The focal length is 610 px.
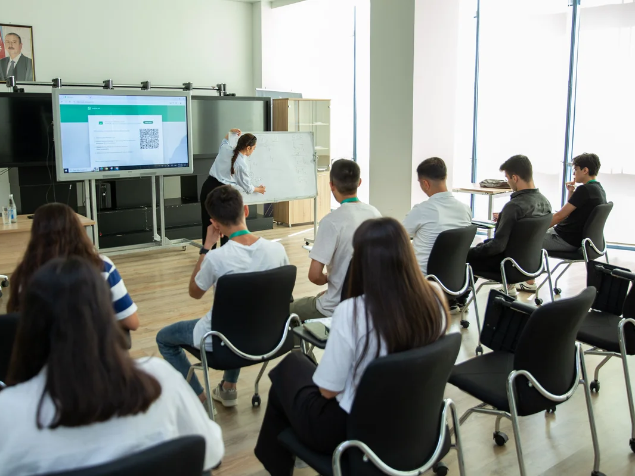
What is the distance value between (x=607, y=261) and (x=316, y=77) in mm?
6612

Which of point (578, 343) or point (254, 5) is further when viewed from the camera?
point (254, 5)

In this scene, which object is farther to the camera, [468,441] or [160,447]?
[468,441]

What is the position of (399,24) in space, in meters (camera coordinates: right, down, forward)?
(0.93, -2.43, 6.93)

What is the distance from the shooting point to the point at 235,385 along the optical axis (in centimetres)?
341

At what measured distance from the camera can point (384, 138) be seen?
289 inches

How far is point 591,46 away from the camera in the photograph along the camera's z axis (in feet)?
23.8

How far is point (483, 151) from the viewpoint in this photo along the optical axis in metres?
8.71

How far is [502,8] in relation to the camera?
8.12 m

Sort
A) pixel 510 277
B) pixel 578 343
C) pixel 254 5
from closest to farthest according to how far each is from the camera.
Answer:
1. pixel 578 343
2. pixel 510 277
3. pixel 254 5

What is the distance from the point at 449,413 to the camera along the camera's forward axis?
3049mm

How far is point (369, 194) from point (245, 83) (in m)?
3.57

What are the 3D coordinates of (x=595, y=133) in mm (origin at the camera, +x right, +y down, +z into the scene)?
(3361, -1267, 7382)

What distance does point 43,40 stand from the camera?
310 inches

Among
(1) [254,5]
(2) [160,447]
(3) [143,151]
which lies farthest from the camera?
(1) [254,5]

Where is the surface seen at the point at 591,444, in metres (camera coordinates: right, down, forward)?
(1.30, 0.98, 2.89)

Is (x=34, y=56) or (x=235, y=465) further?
(x=34, y=56)

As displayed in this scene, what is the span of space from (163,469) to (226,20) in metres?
9.33

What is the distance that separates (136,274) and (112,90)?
2016mm

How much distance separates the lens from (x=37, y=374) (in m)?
1.36

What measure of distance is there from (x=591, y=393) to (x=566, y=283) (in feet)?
8.05

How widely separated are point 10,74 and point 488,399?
7.43 m

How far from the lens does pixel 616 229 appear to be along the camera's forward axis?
7.53m
